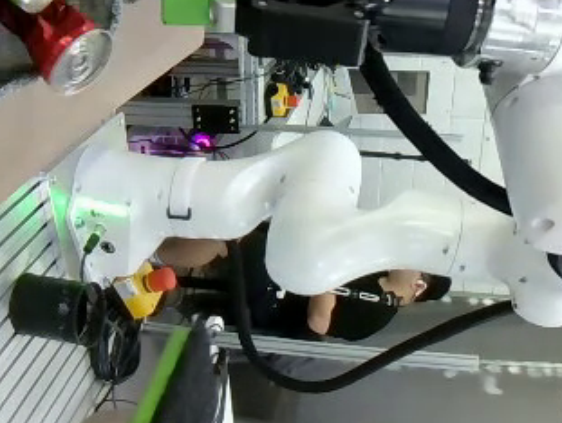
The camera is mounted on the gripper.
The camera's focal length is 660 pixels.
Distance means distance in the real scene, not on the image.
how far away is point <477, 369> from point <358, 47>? My estimate is 3.67 meters.
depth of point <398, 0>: Its depth is about 0.34 meters.
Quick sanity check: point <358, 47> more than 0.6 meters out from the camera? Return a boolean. False
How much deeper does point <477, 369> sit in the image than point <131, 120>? I'd say 1.62 meters.
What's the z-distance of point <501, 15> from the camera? 0.34 meters from the camera.
